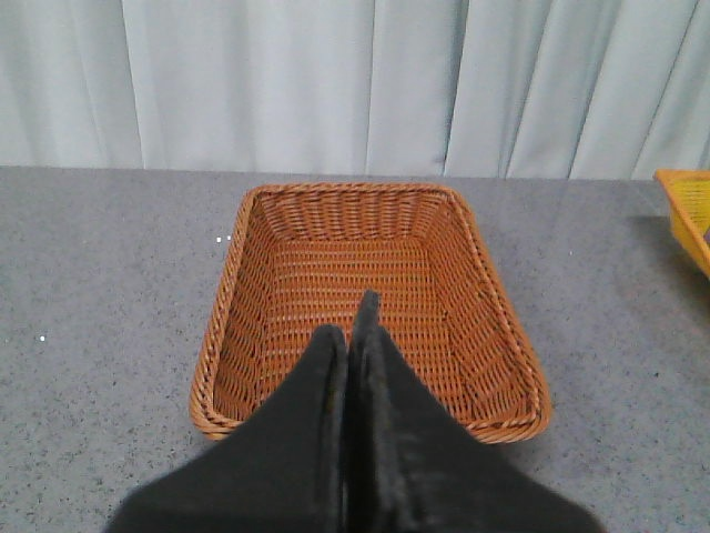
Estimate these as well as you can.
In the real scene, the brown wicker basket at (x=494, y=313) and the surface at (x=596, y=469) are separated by 134 mm, point to point.
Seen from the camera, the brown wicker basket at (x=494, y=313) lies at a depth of 456 mm.
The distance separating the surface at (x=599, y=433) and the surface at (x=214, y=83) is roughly 592 mm.
